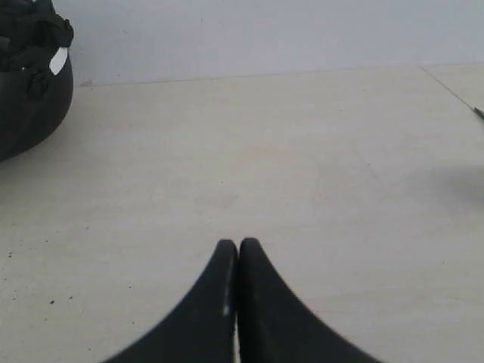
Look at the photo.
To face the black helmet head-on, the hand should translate 22 cm to the left and 6 cm up.
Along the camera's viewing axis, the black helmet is 41 cm out.
